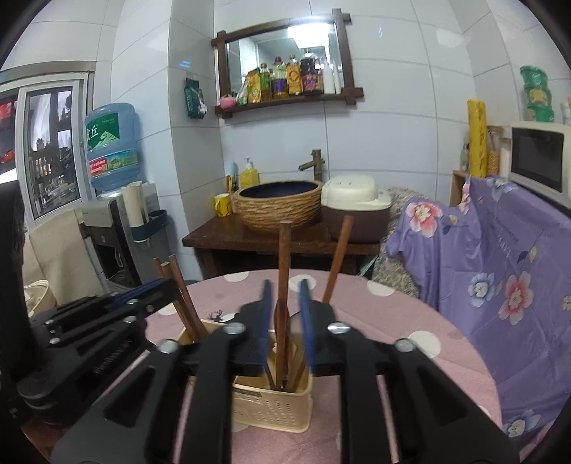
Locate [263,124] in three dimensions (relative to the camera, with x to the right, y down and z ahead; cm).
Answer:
(-11.1, -55.7, 105.6)

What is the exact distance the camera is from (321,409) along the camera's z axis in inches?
8.94

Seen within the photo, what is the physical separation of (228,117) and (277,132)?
29.9cm

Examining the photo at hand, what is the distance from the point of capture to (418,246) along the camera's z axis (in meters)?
0.59

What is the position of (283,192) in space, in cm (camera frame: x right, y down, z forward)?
(-0.7, -17.9, 103.8)

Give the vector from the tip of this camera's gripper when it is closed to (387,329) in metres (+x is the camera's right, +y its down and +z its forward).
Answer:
(0.191, 0.150, 0.219)

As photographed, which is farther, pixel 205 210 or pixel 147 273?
pixel 205 210

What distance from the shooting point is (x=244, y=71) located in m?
0.97

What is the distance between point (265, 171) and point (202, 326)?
1.03m

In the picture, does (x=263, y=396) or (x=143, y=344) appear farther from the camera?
(x=263, y=396)

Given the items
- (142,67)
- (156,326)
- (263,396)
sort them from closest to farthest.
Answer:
(263,396) < (156,326) < (142,67)

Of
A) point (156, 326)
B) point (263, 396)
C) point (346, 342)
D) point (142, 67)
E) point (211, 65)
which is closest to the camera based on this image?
point (346, 342)

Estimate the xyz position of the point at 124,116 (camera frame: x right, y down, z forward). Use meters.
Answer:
(-0.688, -0.489, 0.657)

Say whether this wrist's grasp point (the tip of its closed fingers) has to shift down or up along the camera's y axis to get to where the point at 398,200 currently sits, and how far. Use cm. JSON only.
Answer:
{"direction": "up", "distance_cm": 15.7}

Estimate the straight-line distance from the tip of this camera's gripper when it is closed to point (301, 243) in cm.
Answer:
61.0

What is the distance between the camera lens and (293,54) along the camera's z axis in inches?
32.78

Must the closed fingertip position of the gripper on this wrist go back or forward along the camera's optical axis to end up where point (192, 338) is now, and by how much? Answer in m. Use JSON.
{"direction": "forward", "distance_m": 0.080}

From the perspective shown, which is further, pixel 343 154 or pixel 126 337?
pixel 343 154

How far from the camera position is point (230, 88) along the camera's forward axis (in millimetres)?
1002

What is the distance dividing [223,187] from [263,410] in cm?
116.6

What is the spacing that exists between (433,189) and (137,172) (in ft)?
4.83

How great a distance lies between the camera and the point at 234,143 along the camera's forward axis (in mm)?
1134

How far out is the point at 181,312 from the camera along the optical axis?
0.21m

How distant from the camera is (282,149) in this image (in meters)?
1.09

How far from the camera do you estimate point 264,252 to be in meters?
1.16

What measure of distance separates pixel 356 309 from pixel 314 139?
0.88 metres

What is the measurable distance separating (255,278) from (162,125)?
760mm
